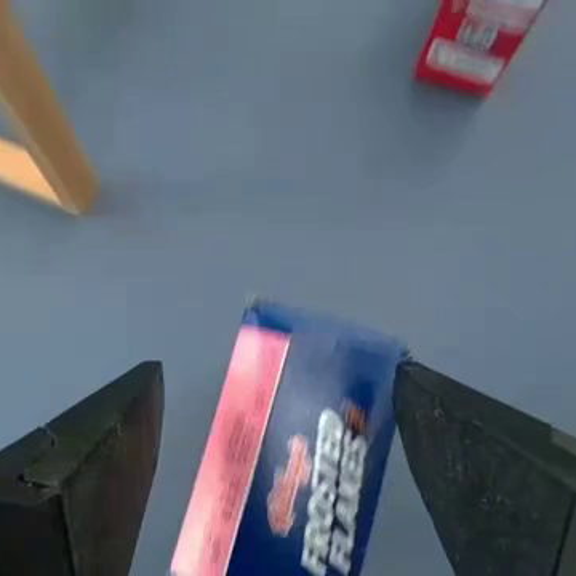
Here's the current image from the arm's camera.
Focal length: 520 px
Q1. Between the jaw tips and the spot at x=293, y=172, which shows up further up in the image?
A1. the spot at x=293, y=172

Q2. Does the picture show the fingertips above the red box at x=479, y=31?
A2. no

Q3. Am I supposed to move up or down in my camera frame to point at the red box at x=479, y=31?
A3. up

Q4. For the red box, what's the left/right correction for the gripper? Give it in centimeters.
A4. right: 10.6

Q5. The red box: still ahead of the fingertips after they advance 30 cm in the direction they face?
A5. no

